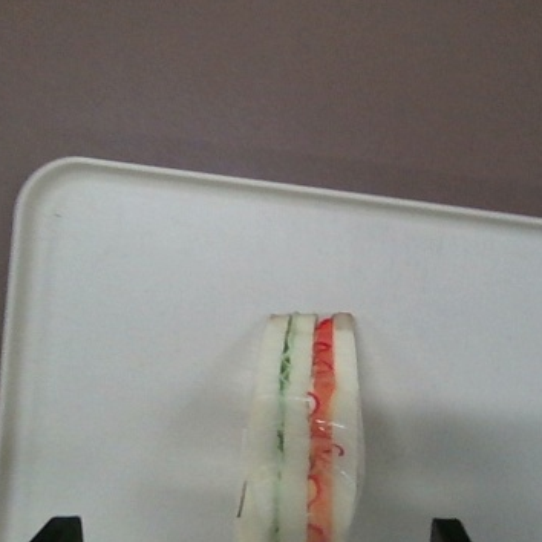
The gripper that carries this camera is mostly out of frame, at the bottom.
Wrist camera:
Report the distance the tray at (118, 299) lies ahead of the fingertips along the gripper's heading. Approximately 17 centimeters
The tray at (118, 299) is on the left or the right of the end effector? Left
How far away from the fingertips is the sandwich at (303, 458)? Approximately 8 centimeters
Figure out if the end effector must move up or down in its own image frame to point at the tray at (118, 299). Up
